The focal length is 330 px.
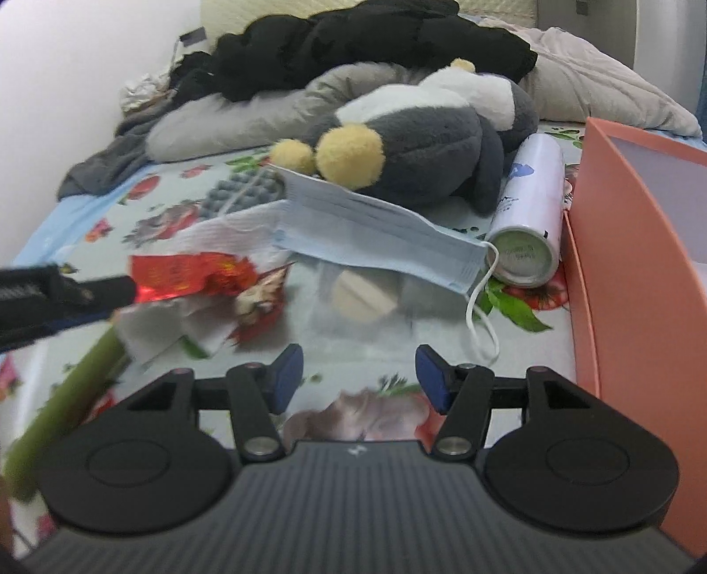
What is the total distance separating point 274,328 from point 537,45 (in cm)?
102.4

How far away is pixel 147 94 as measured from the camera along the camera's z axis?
1.275 meters

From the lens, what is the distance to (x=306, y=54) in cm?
47.8

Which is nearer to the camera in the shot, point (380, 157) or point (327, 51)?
point (380, 157)

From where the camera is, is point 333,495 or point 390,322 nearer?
point 333,495

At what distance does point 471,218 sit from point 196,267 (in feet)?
0.811

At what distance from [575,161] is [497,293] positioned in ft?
0.915

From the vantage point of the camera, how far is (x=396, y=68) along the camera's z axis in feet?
1.411

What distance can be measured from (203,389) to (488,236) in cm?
20.7

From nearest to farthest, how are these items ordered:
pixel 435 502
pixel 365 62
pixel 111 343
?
pixel 435 502 → pixel 111 343 → pixel 365 62

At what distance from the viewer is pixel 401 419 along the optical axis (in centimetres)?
17.8

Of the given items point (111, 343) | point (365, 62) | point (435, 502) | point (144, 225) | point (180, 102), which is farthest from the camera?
point (180, 102)

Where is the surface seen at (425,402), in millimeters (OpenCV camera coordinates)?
(40, 78, 184)

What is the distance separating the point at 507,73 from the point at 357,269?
0.387m

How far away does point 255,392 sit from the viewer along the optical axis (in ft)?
0.250

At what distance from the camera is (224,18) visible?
1284 mm

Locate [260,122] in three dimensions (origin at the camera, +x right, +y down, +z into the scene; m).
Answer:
(-0.162, -0.248, 0.482)

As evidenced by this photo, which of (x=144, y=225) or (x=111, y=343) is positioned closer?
(x=111, y=343)

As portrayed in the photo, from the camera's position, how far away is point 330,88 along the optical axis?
0.444m

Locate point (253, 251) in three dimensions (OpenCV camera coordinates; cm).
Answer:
(-9.5, -2.0, 28.3)

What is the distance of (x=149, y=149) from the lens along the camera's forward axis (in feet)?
1.769

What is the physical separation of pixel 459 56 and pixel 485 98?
0.145 metres

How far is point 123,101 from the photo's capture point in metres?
1.258
